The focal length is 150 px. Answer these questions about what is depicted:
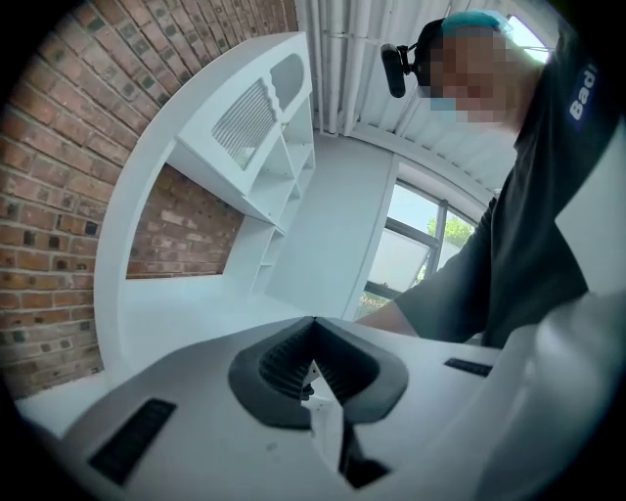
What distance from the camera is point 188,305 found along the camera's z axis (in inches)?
20.12

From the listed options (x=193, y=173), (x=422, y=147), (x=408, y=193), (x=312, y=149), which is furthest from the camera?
(x=408, y=193)

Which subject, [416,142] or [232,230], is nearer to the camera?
[232,230]

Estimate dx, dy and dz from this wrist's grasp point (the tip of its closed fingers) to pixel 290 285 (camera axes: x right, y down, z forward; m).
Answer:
(-0.242, 0.331, 1.351)

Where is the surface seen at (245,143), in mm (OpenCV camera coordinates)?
(-209, -325, 381)

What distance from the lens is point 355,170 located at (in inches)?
60.66

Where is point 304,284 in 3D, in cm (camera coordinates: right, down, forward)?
(-8.5, 37.1, 145.4)

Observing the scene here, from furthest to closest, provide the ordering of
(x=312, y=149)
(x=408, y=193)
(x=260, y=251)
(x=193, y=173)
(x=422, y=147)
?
1. (x=408, y=193)
2. (x=422, y=147)
3. (x=312, y=149)
4. (x=260, y=251)
5. (x=193, y=173)

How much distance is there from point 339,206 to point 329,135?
2.833 feet

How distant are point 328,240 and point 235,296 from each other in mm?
990

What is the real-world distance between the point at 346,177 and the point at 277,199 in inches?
39.97

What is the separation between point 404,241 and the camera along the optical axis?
177.6 cm

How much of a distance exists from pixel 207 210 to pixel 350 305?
4.665 feet

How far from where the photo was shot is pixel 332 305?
142.1cm

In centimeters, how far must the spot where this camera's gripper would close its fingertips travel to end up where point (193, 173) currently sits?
57.8

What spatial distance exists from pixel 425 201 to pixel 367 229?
1192 mm

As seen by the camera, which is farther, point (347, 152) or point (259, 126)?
point (347, 152)

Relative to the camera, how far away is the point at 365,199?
1.506 m

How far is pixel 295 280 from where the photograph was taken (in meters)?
1.462

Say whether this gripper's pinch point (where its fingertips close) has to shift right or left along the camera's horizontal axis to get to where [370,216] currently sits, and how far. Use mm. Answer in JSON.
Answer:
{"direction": "right", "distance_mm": 596}

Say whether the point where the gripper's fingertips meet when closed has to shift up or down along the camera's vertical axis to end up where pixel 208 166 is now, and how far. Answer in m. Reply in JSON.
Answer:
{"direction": "up", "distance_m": 0.257}

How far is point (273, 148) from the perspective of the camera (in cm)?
63.4

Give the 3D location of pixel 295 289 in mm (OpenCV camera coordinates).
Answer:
(-174, 423, 1454)

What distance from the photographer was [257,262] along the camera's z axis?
85.1 centimetres

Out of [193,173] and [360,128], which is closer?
[193,173]

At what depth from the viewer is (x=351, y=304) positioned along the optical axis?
1.405m

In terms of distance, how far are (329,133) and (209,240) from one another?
5.387 ft
